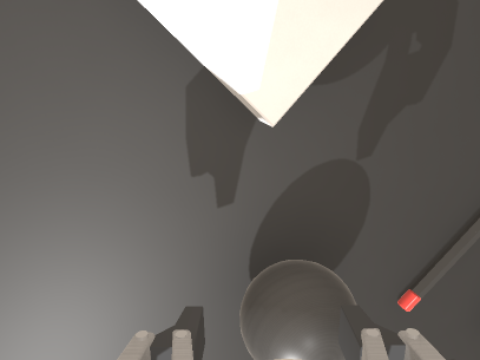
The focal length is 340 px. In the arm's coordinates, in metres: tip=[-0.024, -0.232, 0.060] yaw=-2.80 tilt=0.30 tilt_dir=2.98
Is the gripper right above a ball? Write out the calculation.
Ball: at (295, 313)
Where the gripper would land: (260, 301)
Gap right in the picture: about 0.013 m
Gap up in the picture: about 0.001 m
Picture right, in the arm's axes = (cos(yaw), sin(yaw)) = (cos(-2.80), sin(-2.80)) = (-0.942, -0.335)
Picture up, in the arm's axes = (-sin(yaw), cos(yaw)) = (0.335, -0.942)
Move = gap right * picture right + gap up * picture up = 0.013 * (-0.942, -0.335) + 0.001 * (0.335, -0.942) = (-0.012, -0.005) m
New position = tip + move = (-0.024, -0.232) + (-0.012, -0.005) = (-0.036, -0.237) m
Distance to move = sqrt((-0.012)^2 + (-0.005)^2) = 0.013 m
Lined up (within 0.02 m)? 0.013 < 0.02, so yes
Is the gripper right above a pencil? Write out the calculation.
Pencil: at (472, 233)
Where the gripper would land: (260, 301)
Gap right in the picture: about 0.163 m
Gap up in the picture: about -0.001 m
Picture right, in the arm's axes = (cos(yaw), sin(yaw)) = (cos(-2.80), sin(-2.80)) = (-0.942, -0.335)
Picture up, in the arm's axes = (-sin(yaw), cos(yaw)) = (0.335, -0.942)
Move = gap right * picture right + gap up * picture up = 0.163 * (-0.942, -0.335) + (-0.001) * (0.335, -0.942) = (-0.154, -0.054) m
New position = tip + move = (-0.024, -0.232) + (-0.154, -0.054) = (-0.178, -0.286) m
Distance to move = sqrt((-0.154)^2 + (-0.054)^2) = 0.163 m
Lined up (within 0.02 m)? 0.163 >= 0.02, so no
